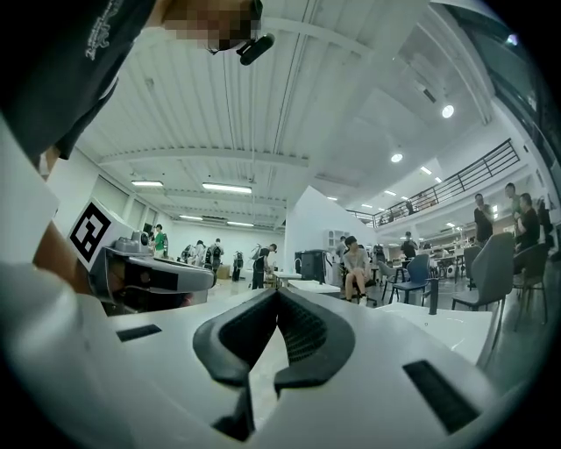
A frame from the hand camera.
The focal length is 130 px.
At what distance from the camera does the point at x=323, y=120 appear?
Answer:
157.9 centimetres.
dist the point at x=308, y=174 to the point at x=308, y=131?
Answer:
88.9 centimetres.
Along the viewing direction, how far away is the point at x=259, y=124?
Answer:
172.9 centimetres.
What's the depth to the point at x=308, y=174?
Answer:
253.9 centimetres.
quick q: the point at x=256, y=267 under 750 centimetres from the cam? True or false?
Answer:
True.
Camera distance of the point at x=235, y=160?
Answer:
217.5 centimetres.
